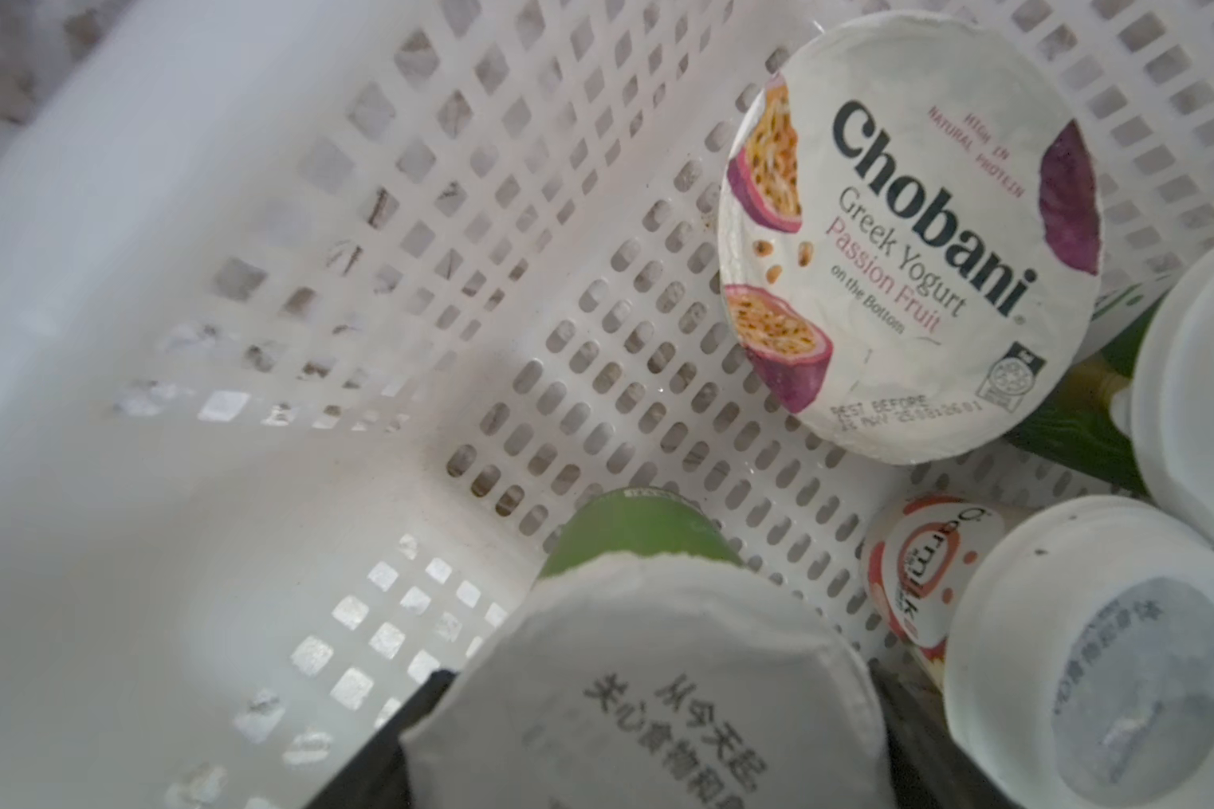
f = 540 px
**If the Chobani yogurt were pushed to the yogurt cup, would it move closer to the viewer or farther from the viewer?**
closer

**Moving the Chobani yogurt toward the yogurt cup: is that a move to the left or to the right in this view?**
left

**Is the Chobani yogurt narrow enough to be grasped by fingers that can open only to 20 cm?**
yes

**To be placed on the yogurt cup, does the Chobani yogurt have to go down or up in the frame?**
down

